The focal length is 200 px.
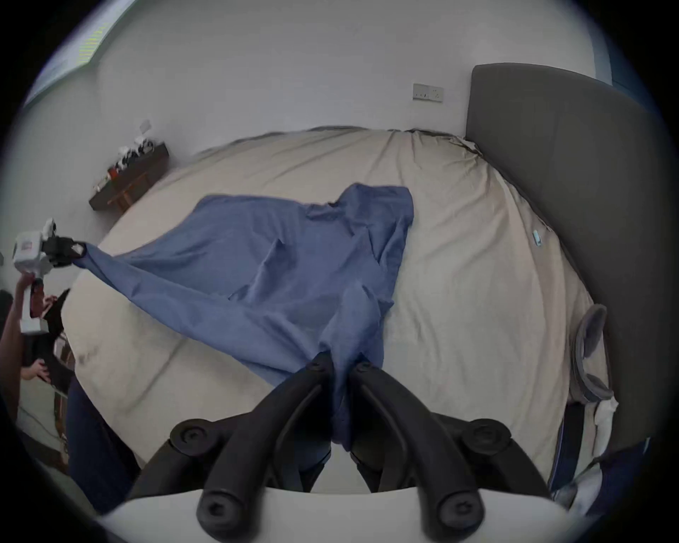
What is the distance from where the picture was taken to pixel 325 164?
610 mm

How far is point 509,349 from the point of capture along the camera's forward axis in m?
0.211

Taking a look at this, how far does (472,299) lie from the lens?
271mm

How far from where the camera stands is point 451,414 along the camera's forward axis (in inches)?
7.01

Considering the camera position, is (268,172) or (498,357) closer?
(498,357)

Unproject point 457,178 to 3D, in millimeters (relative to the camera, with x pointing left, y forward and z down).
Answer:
(-378, 525, -299)

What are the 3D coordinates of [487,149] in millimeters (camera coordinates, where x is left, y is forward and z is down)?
(-692, 656, -576)

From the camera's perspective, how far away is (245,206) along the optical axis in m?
0.465

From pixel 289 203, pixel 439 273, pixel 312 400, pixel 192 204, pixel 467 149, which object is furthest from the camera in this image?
pixel 467 149

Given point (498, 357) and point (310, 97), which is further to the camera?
point (310, 97)

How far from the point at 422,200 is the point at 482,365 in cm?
38.2

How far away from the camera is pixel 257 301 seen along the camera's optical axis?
276mm

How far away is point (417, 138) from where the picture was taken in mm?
837

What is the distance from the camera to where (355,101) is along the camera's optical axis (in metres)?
0.872

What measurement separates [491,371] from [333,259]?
0.974 feet

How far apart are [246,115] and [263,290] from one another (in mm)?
1336

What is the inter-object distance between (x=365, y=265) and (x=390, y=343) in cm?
12.5

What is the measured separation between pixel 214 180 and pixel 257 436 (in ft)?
2.878

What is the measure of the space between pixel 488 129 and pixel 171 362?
1.303 m

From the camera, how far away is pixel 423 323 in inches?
10.17

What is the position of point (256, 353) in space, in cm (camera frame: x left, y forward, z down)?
(9.6, 21.0, 9.5)

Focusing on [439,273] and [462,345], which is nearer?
[462,345]

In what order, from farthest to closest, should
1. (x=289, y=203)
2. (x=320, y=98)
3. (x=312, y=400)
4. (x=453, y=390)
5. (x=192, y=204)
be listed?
(x=320, y=98)
(x=192, y=204)
(x=289, y=203)
(x=453, y=390)
(x=312, y=400)
